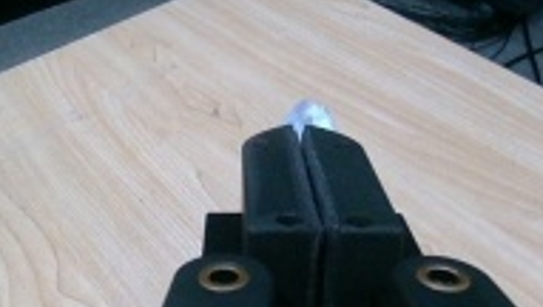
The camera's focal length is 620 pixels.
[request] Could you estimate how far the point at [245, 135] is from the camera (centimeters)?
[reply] 41
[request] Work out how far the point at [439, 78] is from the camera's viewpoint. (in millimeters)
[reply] 469
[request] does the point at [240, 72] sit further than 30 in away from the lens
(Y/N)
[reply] N.
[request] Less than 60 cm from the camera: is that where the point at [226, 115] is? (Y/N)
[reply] Y.
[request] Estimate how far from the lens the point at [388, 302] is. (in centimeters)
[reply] 8
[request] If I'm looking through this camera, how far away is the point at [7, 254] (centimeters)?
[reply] 33
